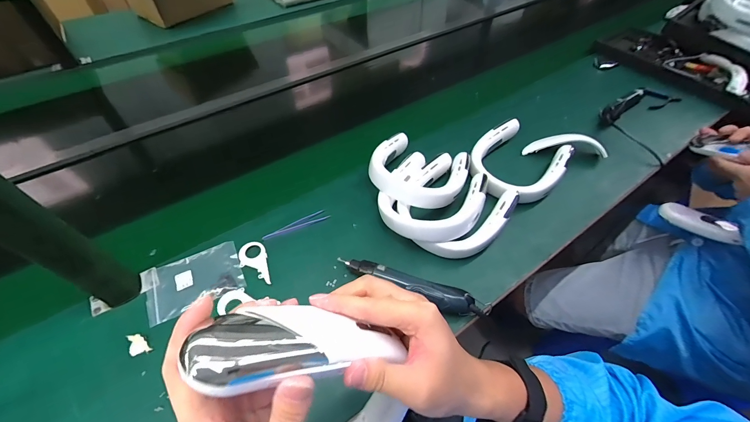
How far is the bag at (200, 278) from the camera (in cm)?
53.6
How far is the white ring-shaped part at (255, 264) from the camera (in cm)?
55.0
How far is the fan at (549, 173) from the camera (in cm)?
68.2
